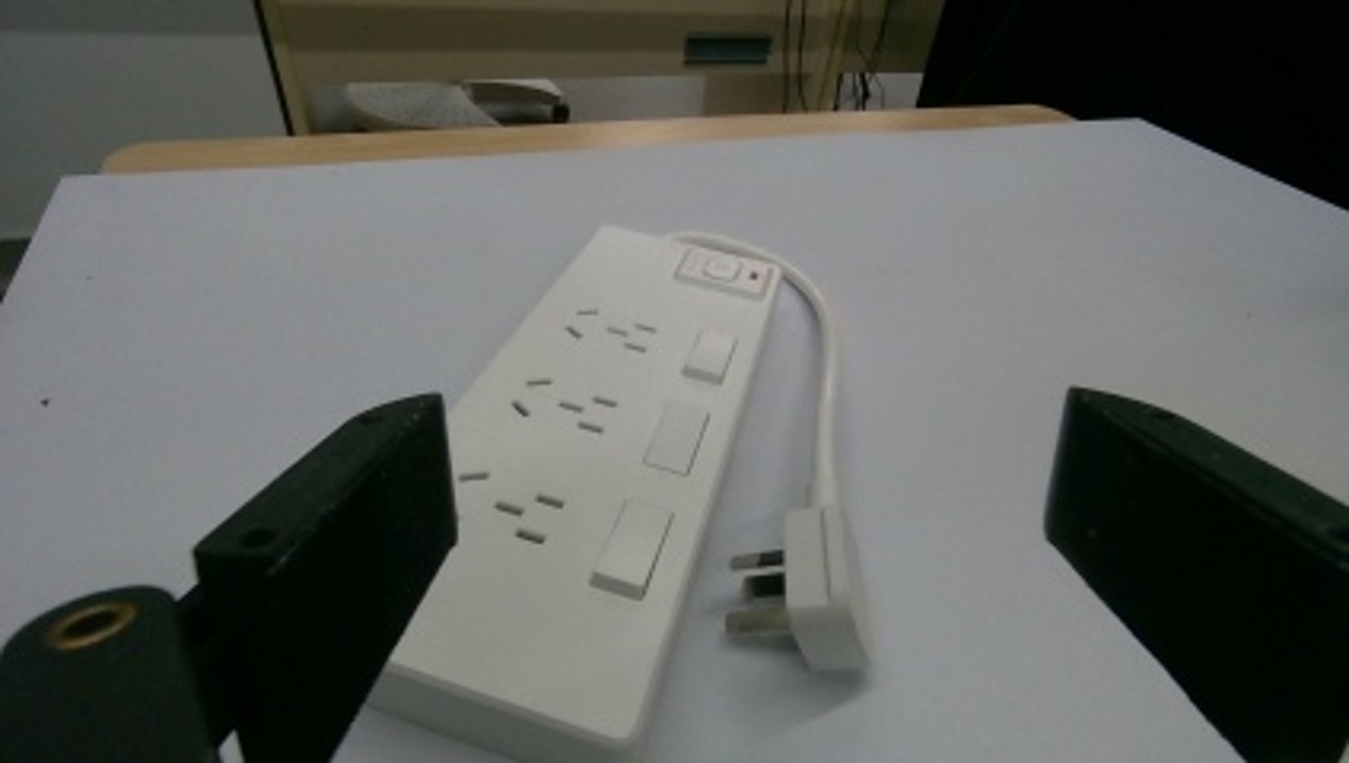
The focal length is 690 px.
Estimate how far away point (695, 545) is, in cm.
18.8
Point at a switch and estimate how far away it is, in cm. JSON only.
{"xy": [631, 554], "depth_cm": 17.9}
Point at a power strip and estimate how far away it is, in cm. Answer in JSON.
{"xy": [596, 414], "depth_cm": 22.0}
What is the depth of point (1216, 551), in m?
0.071
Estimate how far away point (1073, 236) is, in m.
0.421
